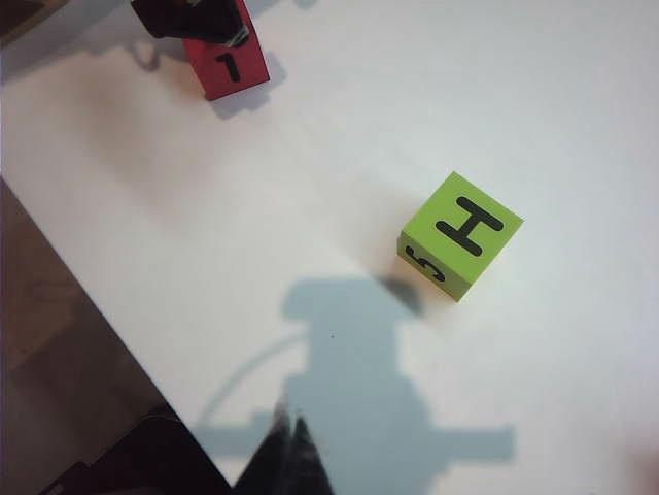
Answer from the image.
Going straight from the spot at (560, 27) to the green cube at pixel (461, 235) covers 22.0 centimetres.
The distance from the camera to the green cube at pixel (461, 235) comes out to 27.3 centimetres.
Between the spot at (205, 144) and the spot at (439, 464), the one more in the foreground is the spot at (439, 464).
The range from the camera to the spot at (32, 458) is 101.4 centimetres.
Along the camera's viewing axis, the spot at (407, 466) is 28.2 centimetres out.
